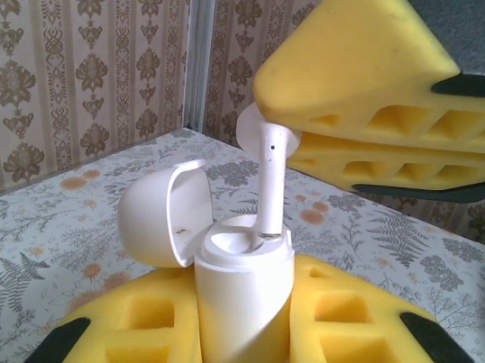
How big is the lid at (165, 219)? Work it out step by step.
Physical span ≈ 1.9 cm
Edges: (160, 171), (171, 267)
Span in pixels = √((171 - 160)² + (267 - 171)²) = 97 px
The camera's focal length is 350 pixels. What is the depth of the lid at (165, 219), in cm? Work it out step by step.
Depth = focal length · physical span / span in pixels = 350 · 1.9 / 97 = 6.9 cm
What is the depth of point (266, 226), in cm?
7.2
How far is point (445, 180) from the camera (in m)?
0.094
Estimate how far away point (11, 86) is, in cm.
53.8
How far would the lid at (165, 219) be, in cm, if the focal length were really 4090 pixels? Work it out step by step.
Depth = focal length · physical span / span in pixels = 4090 · 1.9 / 97 = 80.1 cm
